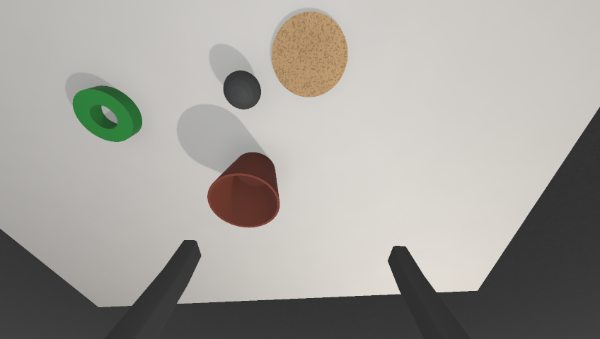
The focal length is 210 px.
Along the approach vector, what's the offset from the TCP to the ball at pixel (242, 90) in cm?
Answer: About 16.4 centimetres, forward only.
Should the gripper go up or down in the onboard camera view so it's aimed squarely at the roll of tape at pixel (97, 118)?
Answer: Up from the camera's view.
Checking alignment with the cup at pixel (246, 192): does the arm go left or right?
Answer: Easy: left.
which direction should the robot hand go, and how much, to face the ball at pixel (242, 90) straight on
Answer in cm.
Answer: I'd say 6.1 centimetres left and 5.4 centimetres up.
How far is the coaster at pixel (309, 54) from my fingertips in cm?
Answer: Looks like 21.8 centimetres.
What advance is still needed to bring the fingertips level with the roll of tape at pixel (97, 118) in cm?
Answer: Around 19.5 centimetres forward.
The roll of tape at pixel (97, 118): left or right of the hand?
Answer: It's left for the roll of tape at pixel (97, 118).
How far is the spot at pixel (177, 237) from the end of the gripper fingers in cm?
Answer: I'd put it at 40.1 centimetres.
